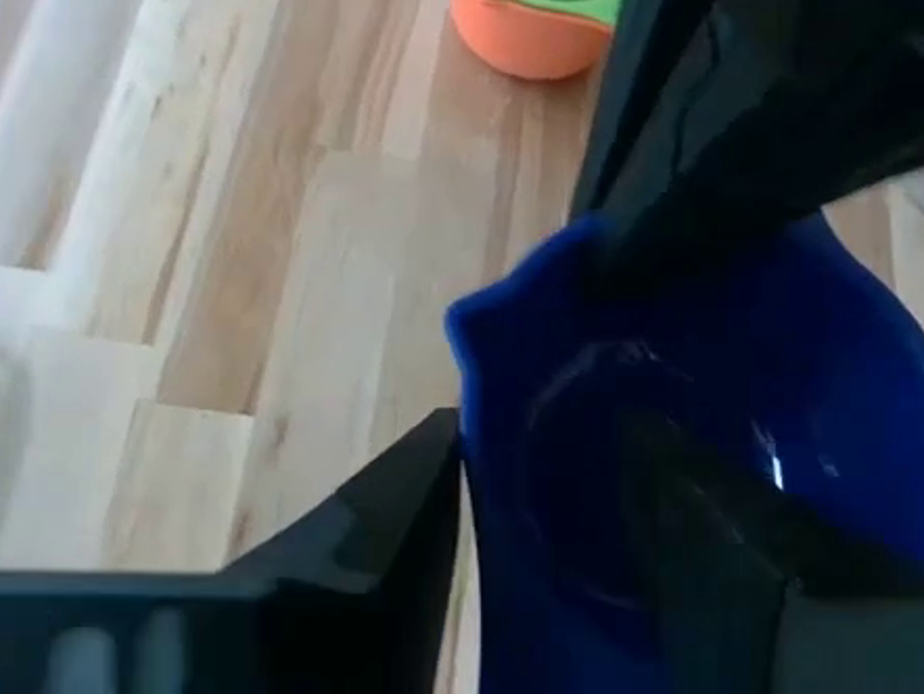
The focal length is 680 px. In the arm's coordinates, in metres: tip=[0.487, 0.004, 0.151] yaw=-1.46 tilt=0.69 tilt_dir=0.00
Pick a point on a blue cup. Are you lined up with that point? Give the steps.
Blue cup: pixel (778, 352)
Going straight down, the gripper lands at: (533, 457)
Error right in the picture ~ 0.046 m
Error up in the picture ~ 0.019 m
Picture right, in the arm's axes = (cos(yaw), sin(yaw)) = (cos(-1.46), sin(-1.46)) = (0.111, -0.994)
Picture up, in the arm's axes = (-sin(yaw), cos(yaw)) = (0.994, 0.111)
Move = error right * picture right + error up * picture up = 0.046 * (0.111, -0.994) + 0.019 * (0.994, 0.111) = (0.024, -0.044) m
New position = tip + move = (0.487, 0.004) + (0.024, -0.044) = (0.511, -0.040) m
Length of the move = sqrt(0.024**2 + (-0.044)**2) = 0.050 m
Lined up (within 0.02 m)? 0.050 >= 0.02, so no
